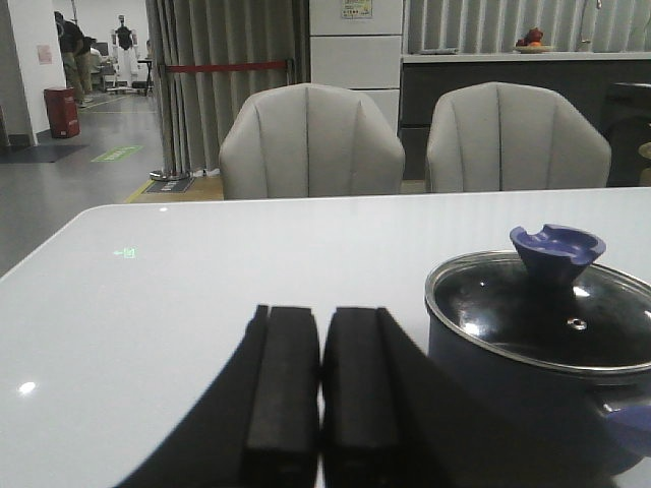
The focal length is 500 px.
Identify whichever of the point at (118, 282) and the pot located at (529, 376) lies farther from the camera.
the point at (118, 282)
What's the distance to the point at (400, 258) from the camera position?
65.2 cm
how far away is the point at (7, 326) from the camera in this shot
50.2 cm
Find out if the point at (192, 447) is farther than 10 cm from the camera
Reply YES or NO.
NO
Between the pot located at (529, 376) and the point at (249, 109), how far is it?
114.4 cm
